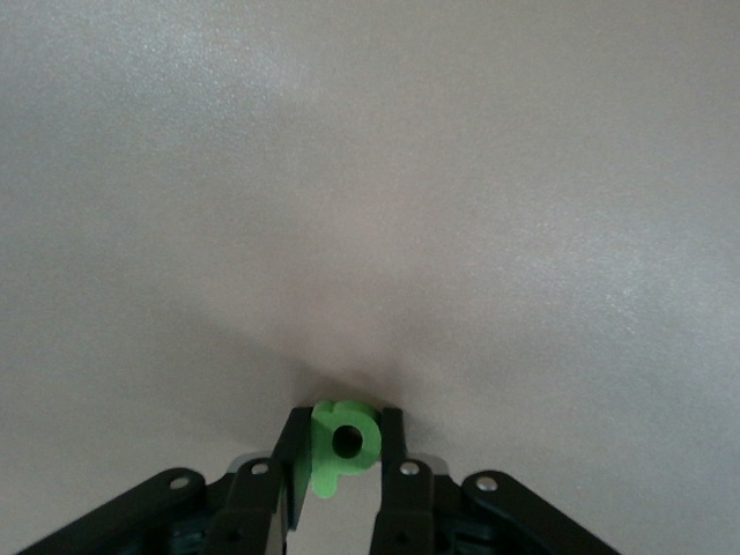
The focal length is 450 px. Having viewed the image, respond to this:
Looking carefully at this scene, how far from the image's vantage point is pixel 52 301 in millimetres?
150

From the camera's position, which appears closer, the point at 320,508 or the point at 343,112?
the point at 343,112

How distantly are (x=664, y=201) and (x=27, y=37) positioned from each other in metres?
0.20

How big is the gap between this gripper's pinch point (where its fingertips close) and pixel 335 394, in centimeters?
2.6

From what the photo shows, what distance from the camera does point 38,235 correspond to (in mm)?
147

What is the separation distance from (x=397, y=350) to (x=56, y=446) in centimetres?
12.7

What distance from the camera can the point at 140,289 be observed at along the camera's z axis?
0.15 metres

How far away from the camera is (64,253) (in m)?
0.15

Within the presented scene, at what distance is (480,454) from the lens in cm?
15.6

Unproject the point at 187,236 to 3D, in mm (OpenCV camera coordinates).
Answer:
(-61, -15, 146)

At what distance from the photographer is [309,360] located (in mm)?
151

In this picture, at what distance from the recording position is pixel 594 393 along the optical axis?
151mm

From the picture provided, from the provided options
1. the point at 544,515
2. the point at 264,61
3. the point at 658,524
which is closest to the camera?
the point at 544,515

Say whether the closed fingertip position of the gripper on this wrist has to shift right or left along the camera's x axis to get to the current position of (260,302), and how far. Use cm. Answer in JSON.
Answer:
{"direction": "left", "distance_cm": 2.7}

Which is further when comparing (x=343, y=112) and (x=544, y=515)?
(x=343, y=112)

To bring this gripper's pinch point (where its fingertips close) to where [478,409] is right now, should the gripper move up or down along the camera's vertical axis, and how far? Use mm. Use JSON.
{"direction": "up", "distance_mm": 19}

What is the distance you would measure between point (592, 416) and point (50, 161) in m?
0.20

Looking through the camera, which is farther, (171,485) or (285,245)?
(285,245)

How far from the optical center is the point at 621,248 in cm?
14.3

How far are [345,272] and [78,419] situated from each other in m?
0.11

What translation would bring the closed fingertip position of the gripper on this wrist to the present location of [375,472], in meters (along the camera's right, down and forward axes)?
(0.011, 0.005, -0.007)

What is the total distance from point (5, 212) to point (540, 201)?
0.569 ft

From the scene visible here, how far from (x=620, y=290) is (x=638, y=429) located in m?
0.05

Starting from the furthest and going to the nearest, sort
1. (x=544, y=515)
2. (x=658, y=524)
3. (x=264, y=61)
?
1. (x=658, y=524)
2. (x=264, y=61)
3. (x=544, y=515)

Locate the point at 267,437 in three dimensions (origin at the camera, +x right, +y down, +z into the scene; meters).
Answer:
(-0.037, 0.054, 0.157)

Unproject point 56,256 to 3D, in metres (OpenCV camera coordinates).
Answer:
(-0.106, -0.009, 0.148)

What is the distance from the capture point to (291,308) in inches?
5.85
